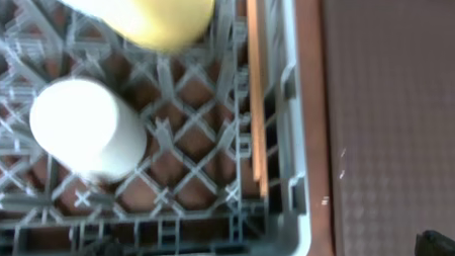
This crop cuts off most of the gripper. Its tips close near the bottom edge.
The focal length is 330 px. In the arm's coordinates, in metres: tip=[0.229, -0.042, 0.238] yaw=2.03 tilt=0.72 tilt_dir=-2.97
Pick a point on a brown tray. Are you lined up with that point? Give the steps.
Brown tray: at (438, 170)
Going straight down, the gripper lands at: (206, 221)
Error right in the picture ≈ 0.279 m
Error up in the picture ≈ 0.061 m
Picture right, in the arm's axes = (cos(yaw), sin(yaw)) = (cos(2.03), sin(2.03)) = (-0.443, 0.896)
Picture up, in the arm's axes = (-sin(yaw), cos(yaw)) = (-0.896, -0.443)
Move = error right × picture right + error up × picture up = 0.279 × (-0.443, 0.896) + 0.061 × (-0.896, -0.443) = (-0.178, 0.223) m
Target = tip + move = (0.229, -0.042) + (-0.178, 0.223) = (0.051, 0.181) m
Length of the move = √((-0.178)² + 0.223²) = 0.285 m
Lined up (within 0.02 m)? 0.285 ≥ 0.02, so no
